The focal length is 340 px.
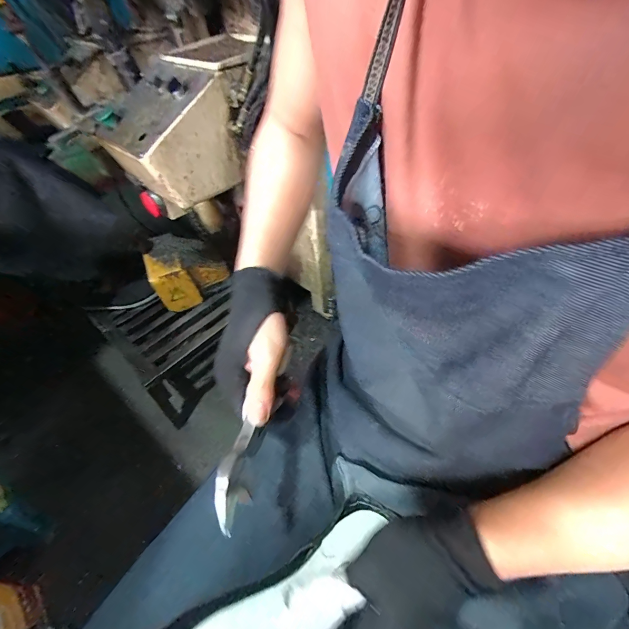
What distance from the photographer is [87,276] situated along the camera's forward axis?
111.2 centimetres

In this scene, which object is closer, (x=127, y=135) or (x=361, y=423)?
(x=361, y=423)

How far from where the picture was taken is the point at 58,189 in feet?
3.009

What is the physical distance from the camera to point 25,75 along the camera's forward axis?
3.781 feet

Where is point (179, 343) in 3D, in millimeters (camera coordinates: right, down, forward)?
(-399, 85, 1002)

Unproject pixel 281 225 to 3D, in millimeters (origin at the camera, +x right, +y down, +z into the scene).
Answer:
(-34, -93, 355)

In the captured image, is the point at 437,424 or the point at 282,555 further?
the point at 282,555

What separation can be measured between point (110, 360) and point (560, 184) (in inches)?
46.99

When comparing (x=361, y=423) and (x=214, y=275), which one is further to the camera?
(x=214, y=275)

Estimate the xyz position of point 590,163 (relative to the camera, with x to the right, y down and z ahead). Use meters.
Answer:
(0.113, -0.062, 0.139)

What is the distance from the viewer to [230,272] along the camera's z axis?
1095mm

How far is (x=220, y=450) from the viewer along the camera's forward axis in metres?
1.105

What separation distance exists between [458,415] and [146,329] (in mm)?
1023

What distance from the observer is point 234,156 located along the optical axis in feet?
2.421

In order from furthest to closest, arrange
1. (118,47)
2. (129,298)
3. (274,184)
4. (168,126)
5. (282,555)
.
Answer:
(129,298)
(118,47)
(168,126)
(274,184)
(282,555)

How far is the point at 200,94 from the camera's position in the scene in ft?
2.093

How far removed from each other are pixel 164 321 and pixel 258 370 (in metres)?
0.884

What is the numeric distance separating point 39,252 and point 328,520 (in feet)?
3.438

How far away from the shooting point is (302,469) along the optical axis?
33.9 centimetres

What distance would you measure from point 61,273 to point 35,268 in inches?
3.56

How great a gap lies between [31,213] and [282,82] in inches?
34.28

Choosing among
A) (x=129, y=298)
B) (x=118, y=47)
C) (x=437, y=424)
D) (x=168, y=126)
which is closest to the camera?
(x=437, y=424)

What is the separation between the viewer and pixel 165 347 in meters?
0.991
